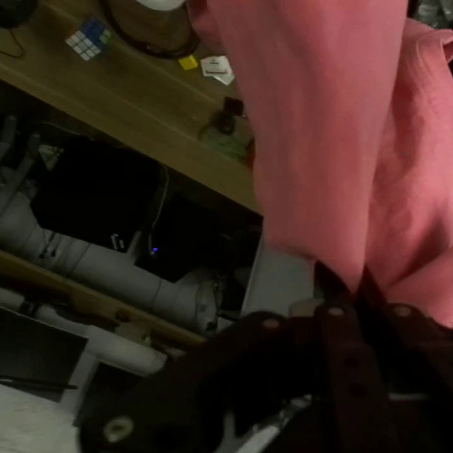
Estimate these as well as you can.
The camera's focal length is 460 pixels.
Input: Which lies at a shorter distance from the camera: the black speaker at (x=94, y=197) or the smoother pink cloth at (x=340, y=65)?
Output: The smoother pink cloth
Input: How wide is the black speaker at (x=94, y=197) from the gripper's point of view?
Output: Roughly 0.522m
